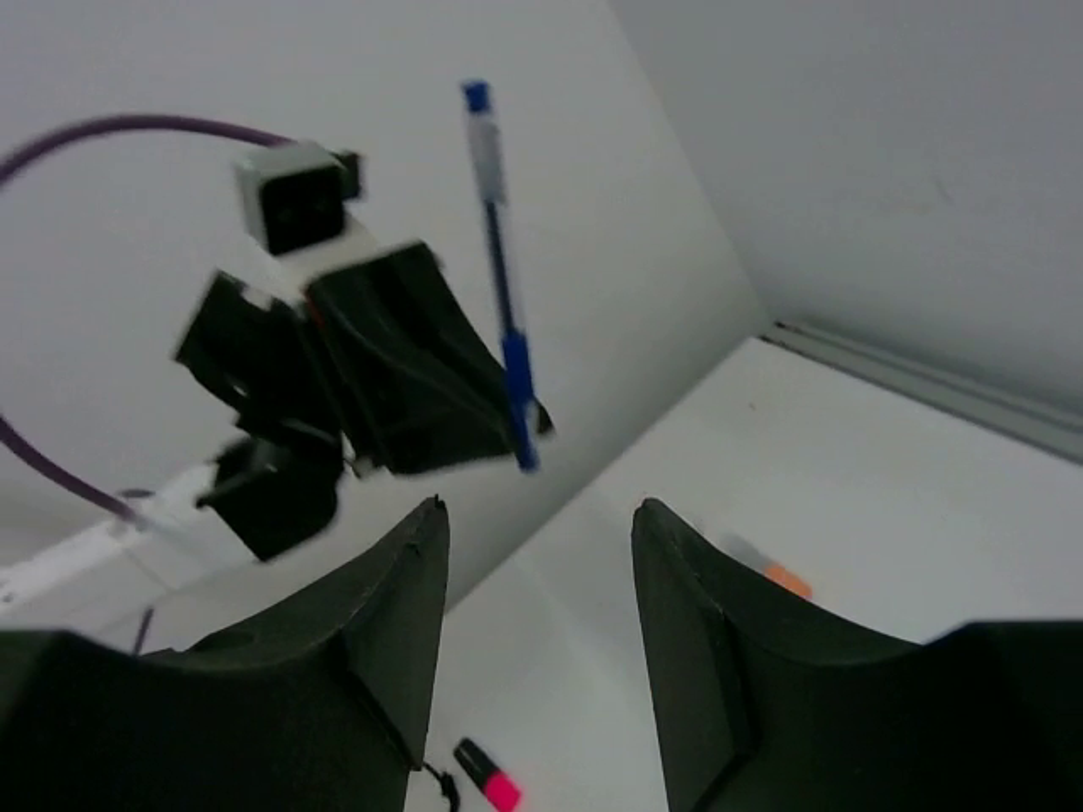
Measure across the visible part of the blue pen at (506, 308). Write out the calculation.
Real size ≈ 14.0 cm
Edge pixels: (476, 82), (529, 471)
Size in the image = √((529 − 476)² + (471 − 82)²) = 393 px
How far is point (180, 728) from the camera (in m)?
0.045
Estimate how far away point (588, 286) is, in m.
0.909
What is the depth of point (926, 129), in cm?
54.8
